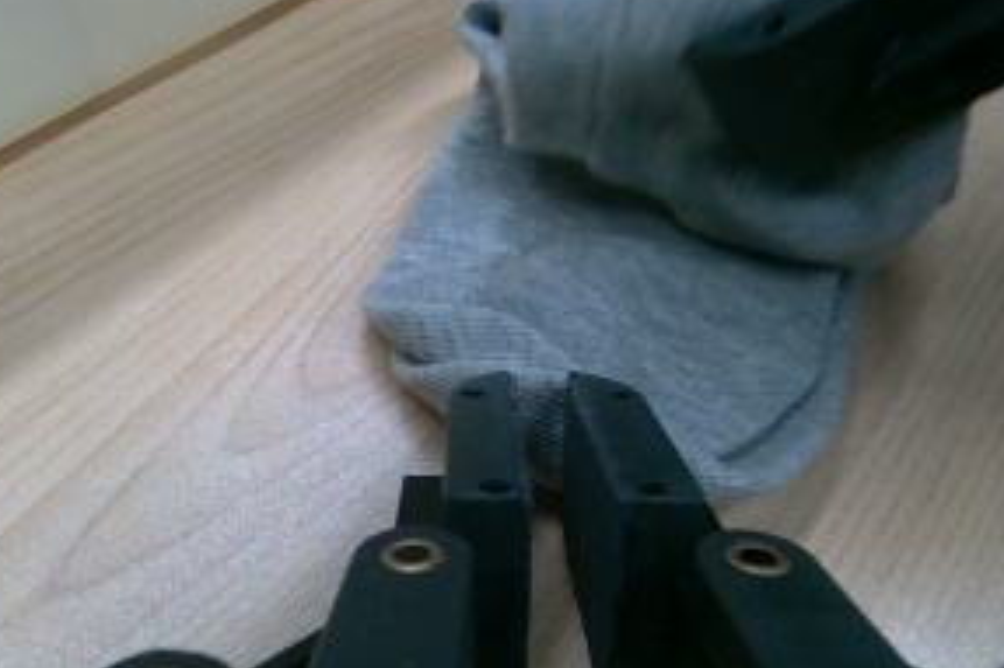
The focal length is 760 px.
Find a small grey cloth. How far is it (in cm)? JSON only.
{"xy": [610, 257], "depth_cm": 12.6}
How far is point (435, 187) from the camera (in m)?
0.139
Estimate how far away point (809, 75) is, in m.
0.094
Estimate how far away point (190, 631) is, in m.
0.101
